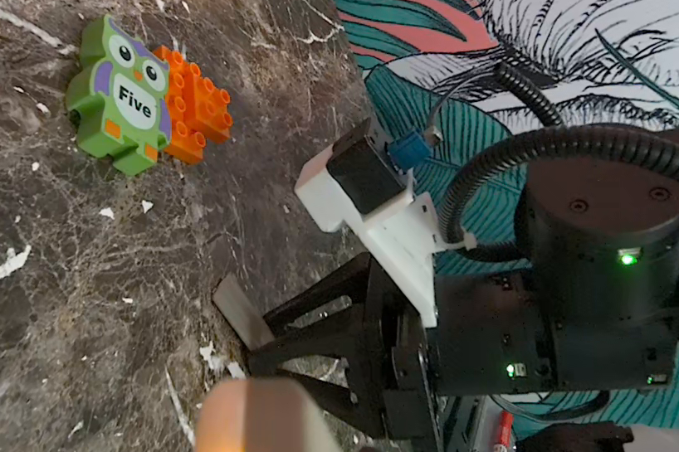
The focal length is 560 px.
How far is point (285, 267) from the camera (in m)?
0.395
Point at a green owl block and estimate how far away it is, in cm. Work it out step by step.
Location: (121, 83)
Opposite edges: (71, 81), (166, 109)
Span in pixels = sqrt((166 - 71)^2 + (109 - 81)^2) = 99 px
Actual span: about 5.2 cm
Depth = focal length * actual span / span in pixels = 560 * 5.2 / 99 = 29.4 cm
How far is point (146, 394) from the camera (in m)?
0.252
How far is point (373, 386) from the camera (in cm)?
27.8
